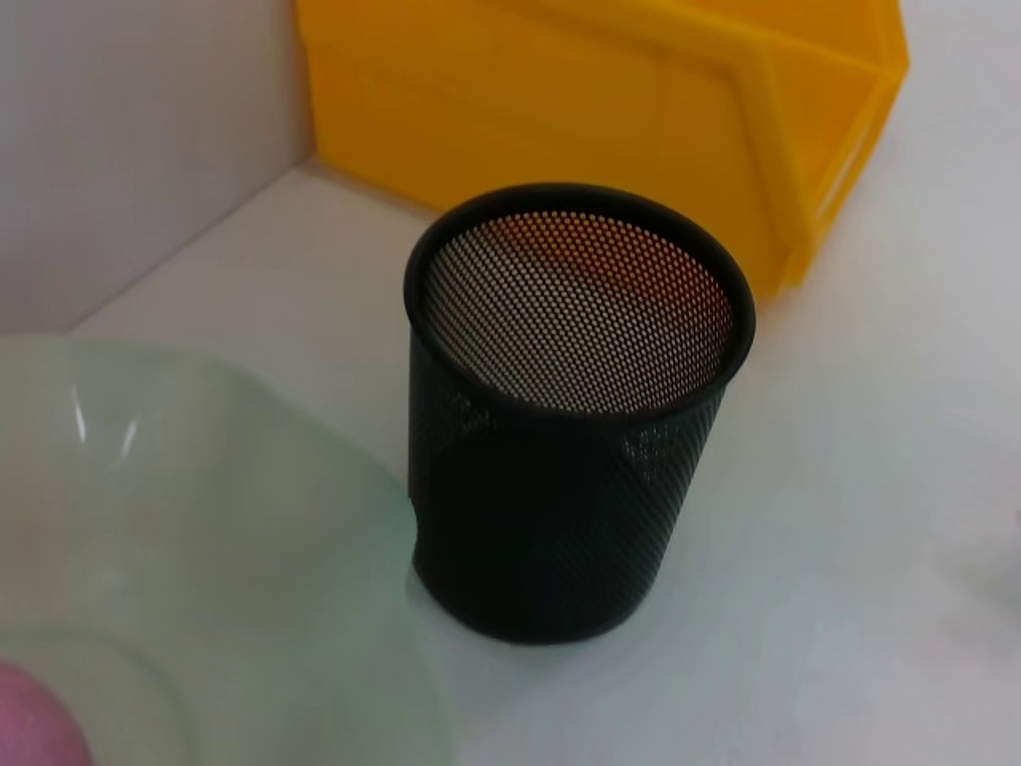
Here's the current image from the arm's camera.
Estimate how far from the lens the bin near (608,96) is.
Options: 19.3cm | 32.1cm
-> 32.1cm
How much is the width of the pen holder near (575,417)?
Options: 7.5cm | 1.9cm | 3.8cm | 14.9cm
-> 7.5cm
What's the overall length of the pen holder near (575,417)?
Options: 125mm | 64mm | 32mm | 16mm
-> 125mm
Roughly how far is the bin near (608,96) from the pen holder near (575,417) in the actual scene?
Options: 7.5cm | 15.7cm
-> 15.7cm
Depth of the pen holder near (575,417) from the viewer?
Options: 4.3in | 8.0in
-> 8.0in
